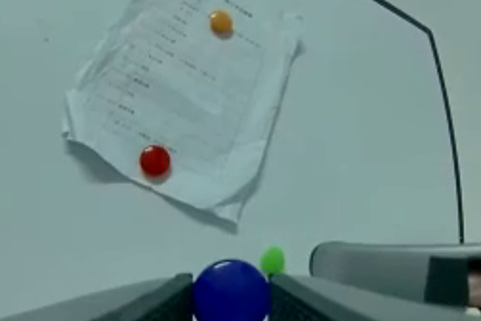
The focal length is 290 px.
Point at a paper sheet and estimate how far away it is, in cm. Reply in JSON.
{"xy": [176, 86], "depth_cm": 30.1}
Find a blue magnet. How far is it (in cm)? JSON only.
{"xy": [231, 300], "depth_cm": 11.0}
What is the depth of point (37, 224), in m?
0.218
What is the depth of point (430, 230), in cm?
42.2
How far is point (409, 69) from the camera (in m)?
0.503
